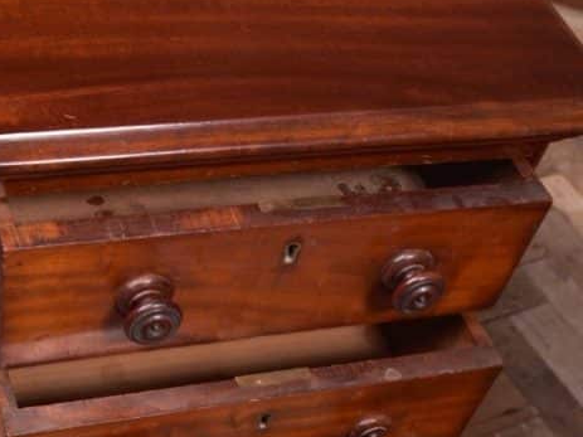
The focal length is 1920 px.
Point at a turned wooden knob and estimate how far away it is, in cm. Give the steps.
Position in the image: (149, 310)
Endpoints: (141, 275), (156, 344)
Size in pixels = √((156 − 141)² + (344 − 275)²) = 71 px
Real size ≈ 4.7 cm
Depth = focal length × real size ÷ size in pixels = 1920 × 4.7 ÷ 71 = 127.1 cm
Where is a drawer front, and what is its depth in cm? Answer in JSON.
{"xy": [249, 263], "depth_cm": 130.9}
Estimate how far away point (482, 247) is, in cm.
137.9
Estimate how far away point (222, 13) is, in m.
1.299
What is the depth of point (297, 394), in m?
1.392
